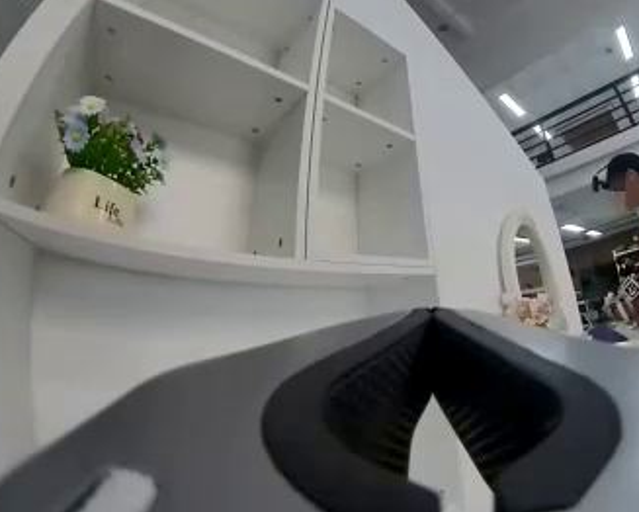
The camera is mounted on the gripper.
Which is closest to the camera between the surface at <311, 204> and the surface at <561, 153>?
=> the surface at <311, 204>
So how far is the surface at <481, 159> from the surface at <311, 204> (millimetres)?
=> about 1269 mm
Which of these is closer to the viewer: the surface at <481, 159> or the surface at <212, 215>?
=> the surface at <212, 215>
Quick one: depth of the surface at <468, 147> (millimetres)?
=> about 1271 mm
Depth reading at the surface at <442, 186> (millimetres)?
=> about 1074 mm
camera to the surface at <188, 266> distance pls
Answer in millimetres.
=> about 452 mm
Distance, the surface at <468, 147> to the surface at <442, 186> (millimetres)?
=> about 413 mm
